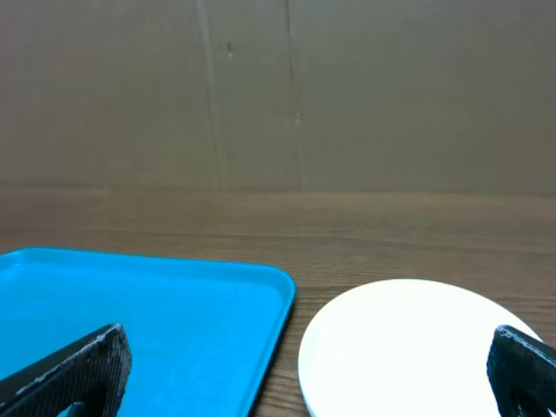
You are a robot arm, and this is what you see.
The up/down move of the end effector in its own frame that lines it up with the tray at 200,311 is 0.186 metres down.
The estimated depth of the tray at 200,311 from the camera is 0.386 metres.
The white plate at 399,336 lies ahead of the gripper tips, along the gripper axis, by 0.181 metres.
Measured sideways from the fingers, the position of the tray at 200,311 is 0.111 metres to the left.
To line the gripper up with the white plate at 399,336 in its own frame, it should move 0.080 metres to the right and 0.169 metres down.
